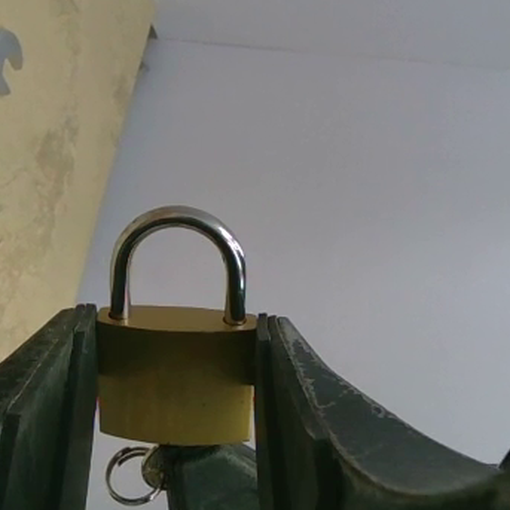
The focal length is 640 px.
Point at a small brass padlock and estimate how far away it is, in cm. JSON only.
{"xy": [173, 351], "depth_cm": 13.7}
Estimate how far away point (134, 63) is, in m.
0.806
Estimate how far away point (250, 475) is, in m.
0.160
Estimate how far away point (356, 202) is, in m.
0.781
